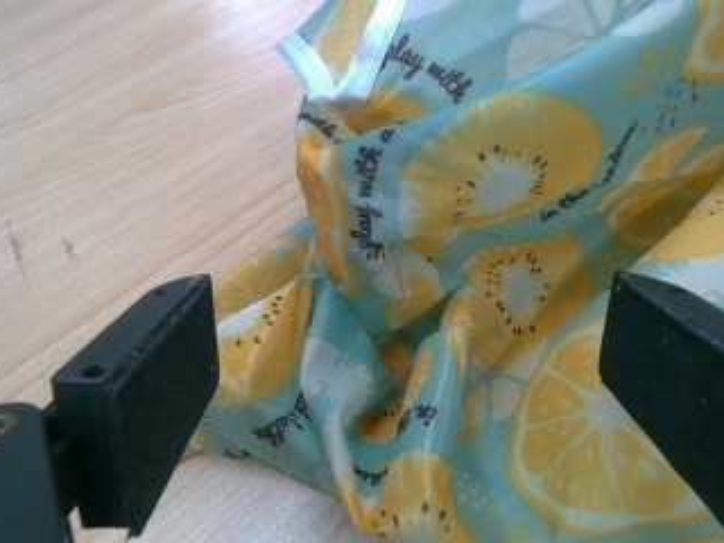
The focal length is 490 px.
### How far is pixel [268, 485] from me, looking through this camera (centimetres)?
15.0 centimetres.

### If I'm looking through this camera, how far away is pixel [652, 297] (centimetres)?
8.0 centimetres.

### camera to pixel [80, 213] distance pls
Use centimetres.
22.6 centimetres.

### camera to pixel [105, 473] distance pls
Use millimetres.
64 millimetres.

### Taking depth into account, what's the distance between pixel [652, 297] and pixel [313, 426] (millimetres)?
82 millimetres.

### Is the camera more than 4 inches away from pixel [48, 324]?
Yep.

